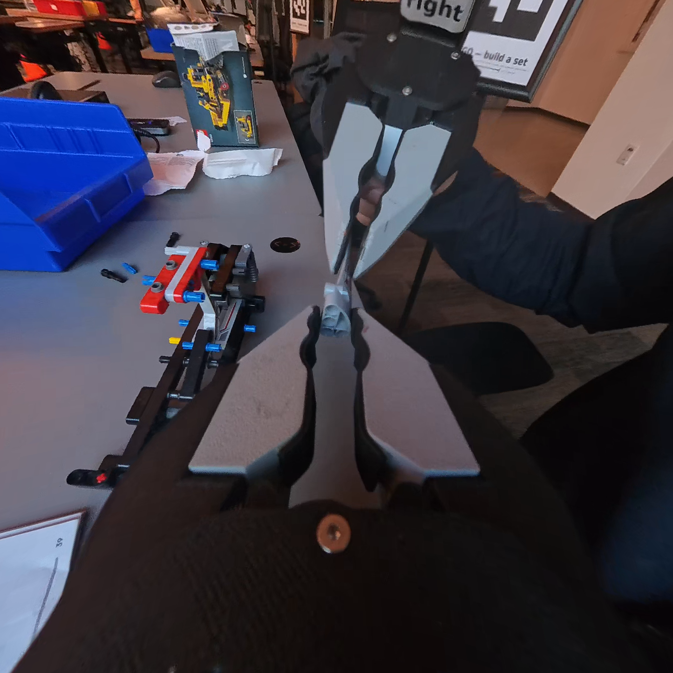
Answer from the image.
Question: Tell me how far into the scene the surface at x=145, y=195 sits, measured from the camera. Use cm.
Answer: ~40.5 cm

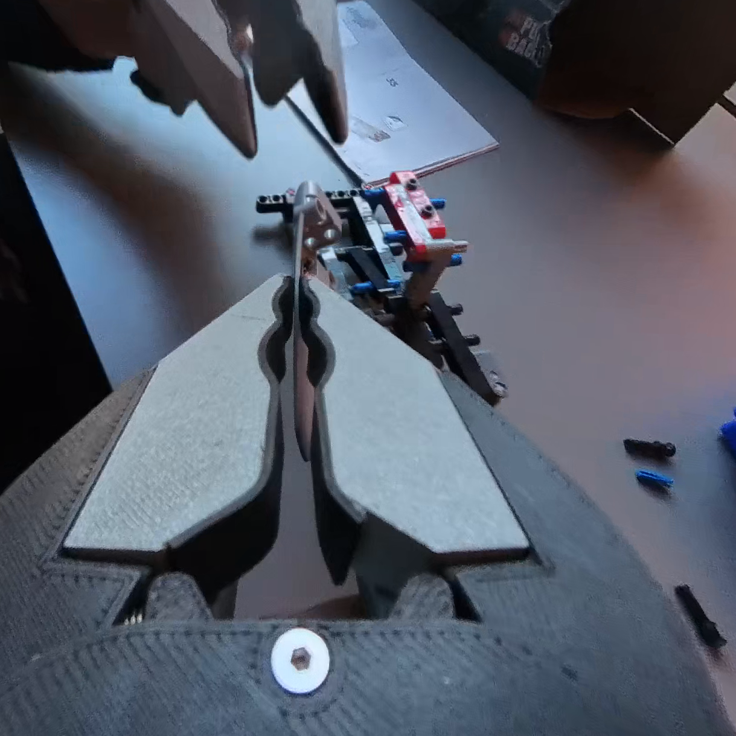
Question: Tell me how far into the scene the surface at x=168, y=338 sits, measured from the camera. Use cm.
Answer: ~23.2 cm

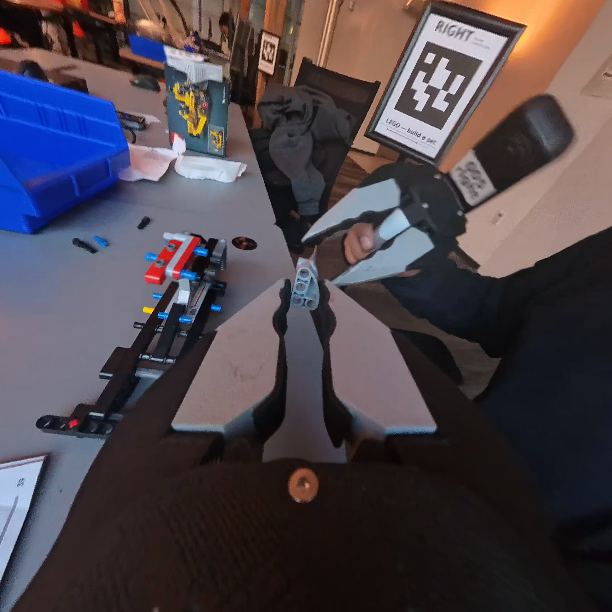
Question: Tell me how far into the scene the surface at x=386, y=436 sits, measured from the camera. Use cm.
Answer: ~6.3 cm

